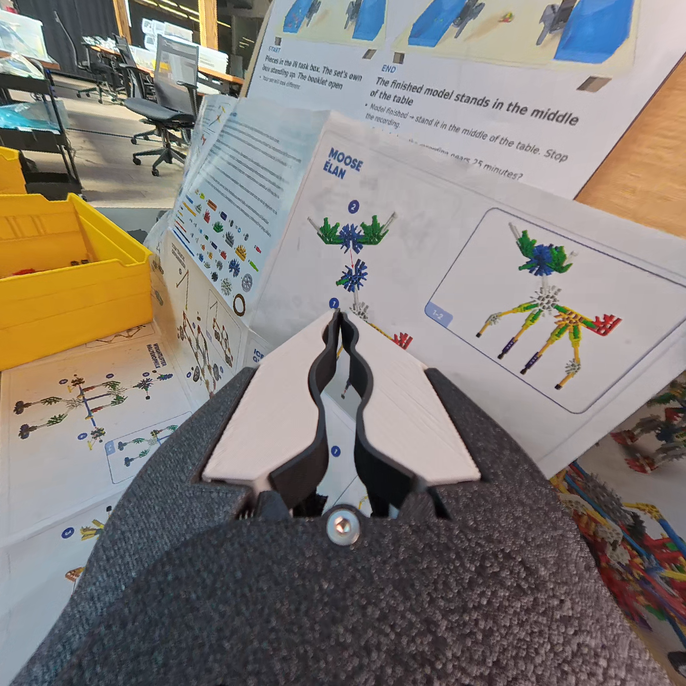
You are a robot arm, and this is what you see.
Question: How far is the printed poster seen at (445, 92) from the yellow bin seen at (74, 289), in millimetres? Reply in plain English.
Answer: The actual distance between the printed poster seen at (445, 92) and the yellow bin seen at (74, 289) is close to 373 millimetres.

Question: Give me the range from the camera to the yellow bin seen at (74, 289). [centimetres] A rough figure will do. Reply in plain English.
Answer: In this image, the depth of the yellow bin seen at (74, 289) is roughly 30 centimetres.

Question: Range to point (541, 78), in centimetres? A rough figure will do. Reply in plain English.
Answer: Point (541, 78) sits 13 centimetres from the camera.

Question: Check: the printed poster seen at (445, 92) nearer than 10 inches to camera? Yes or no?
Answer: Yes

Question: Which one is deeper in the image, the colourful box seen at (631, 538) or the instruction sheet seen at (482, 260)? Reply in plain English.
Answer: From the camera's viewpoint, the farther of the instruction sheet seen at (482, 260) and the colourful box seen at (631, 538) is the colourful box.

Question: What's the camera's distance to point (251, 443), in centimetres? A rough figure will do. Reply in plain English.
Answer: The distance from the camera to point (251, 443) is 7 centimetres.

